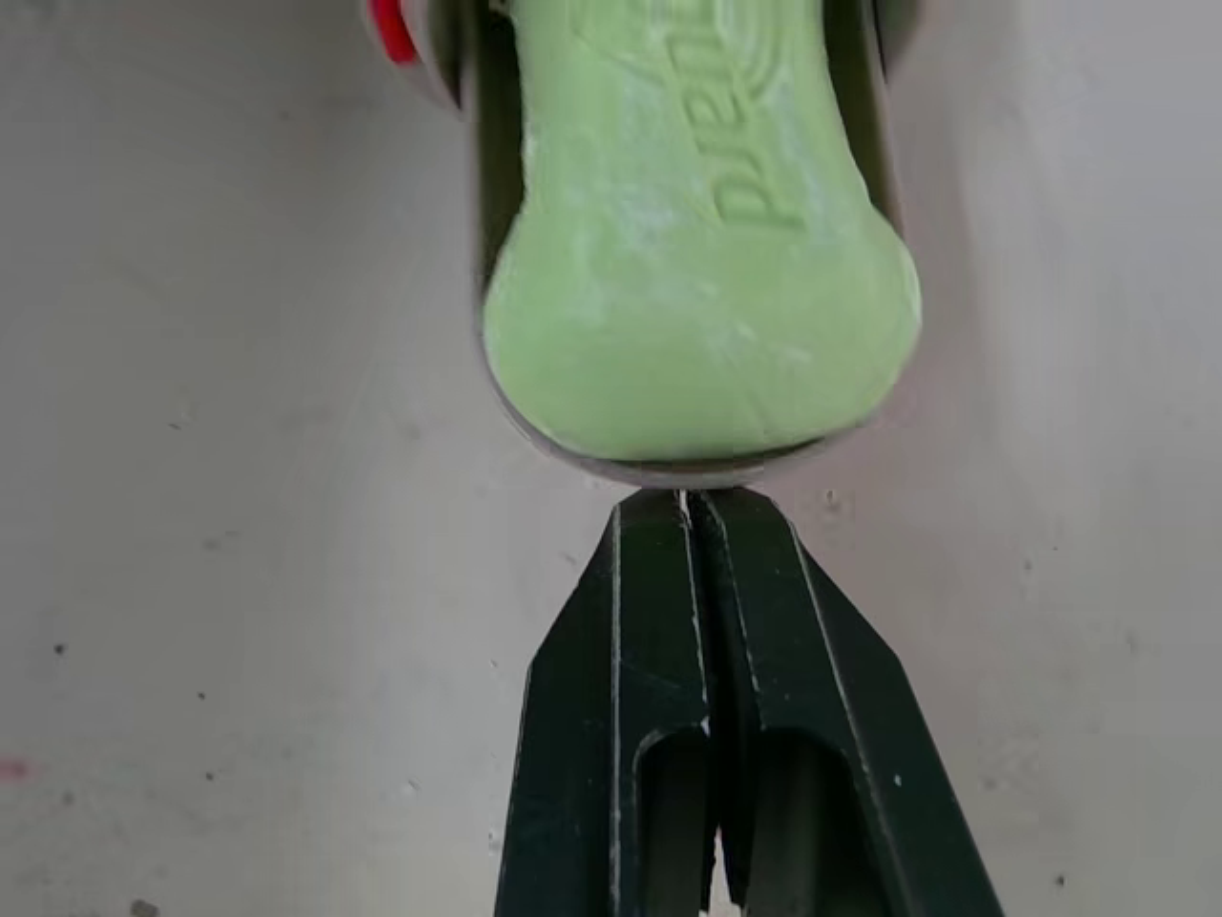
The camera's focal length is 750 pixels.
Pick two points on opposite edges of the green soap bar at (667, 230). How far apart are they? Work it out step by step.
Real span ≈ 4.4 cm
Endpoints: (512, 230), (892, 230)
Apparent span = 892 − 512 = 380 px
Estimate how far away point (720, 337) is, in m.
0.078
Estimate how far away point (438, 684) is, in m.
0.119
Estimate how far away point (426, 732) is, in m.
0.118
